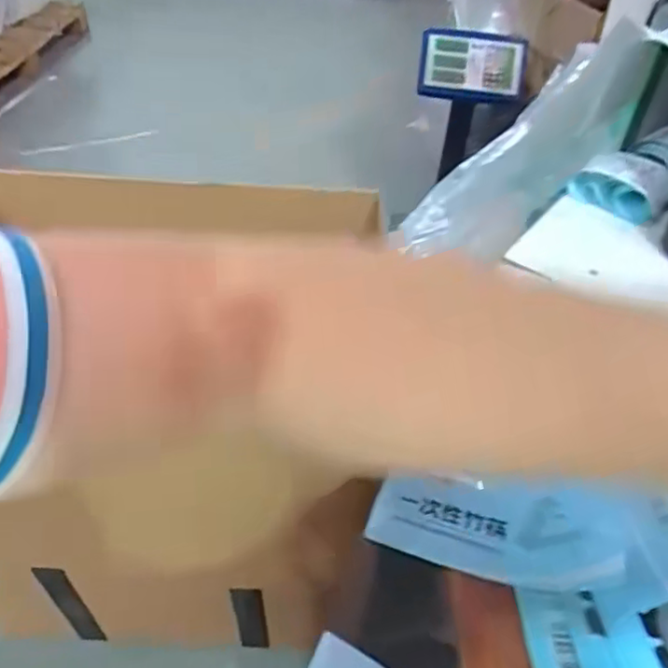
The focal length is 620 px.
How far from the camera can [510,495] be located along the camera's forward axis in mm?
521

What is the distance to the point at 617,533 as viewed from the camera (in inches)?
19.19

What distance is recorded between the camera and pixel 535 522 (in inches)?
19.59

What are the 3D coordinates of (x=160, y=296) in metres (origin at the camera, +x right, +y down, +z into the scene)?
(-0.061, -0.013, 0.218)

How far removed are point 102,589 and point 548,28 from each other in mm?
1379

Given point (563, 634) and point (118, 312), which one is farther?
point (563, 634)

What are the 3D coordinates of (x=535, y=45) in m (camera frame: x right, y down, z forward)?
(0.451, -0.649, 1.385)

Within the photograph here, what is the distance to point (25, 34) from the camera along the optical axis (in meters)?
2.29

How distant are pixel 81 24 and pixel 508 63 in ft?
5.67

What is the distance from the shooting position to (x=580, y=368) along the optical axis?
0.15 m

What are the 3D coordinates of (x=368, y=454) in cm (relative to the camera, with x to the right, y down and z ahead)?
(1.1, 3.8, 19.5)

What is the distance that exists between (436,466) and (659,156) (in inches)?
23.15

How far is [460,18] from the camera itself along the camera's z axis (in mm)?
1578

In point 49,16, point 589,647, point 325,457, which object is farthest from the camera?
point 49,16

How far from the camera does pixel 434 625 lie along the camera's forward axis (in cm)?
73.8

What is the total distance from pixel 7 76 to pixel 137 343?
100.83 inches

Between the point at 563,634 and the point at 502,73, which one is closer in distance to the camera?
the point at 563,634

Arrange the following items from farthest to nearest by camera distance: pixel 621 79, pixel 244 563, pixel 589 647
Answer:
pixel 244 563, pixel 621 79, pixel 589 647

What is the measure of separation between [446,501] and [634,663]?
0.17m

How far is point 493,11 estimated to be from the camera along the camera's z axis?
5.086ft

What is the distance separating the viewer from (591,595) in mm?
464

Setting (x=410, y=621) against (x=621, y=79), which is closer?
(x=621, y=79)
